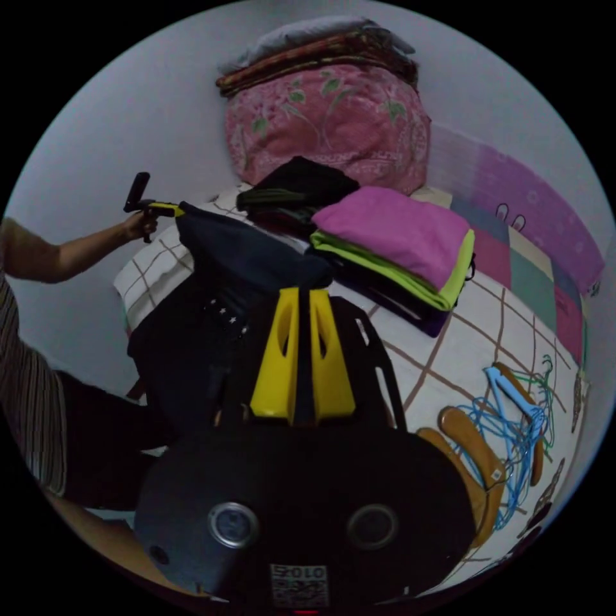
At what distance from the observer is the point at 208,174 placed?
2.897 feet

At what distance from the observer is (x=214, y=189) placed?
0.986 metres

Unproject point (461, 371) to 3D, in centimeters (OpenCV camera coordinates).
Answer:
(31.9, 11.7, 28.2)

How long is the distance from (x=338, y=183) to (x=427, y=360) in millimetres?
603

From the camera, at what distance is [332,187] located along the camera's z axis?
0.507 meters

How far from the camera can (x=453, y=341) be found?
320mm

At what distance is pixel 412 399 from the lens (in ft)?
0.916

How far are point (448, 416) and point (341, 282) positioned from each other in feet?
1.250

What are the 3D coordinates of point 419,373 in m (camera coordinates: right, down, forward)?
(0.218, 0.114, 0.301)

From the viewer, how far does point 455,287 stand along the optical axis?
0.848 ft

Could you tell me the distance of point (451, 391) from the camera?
267 mm

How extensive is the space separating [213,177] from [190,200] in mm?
231

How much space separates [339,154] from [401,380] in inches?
34.46

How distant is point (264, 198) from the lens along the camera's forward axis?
0.533 meters

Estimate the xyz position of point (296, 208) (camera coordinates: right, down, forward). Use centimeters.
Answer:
(-4.0, -33.4, 50.5)

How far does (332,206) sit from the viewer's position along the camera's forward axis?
391 mm
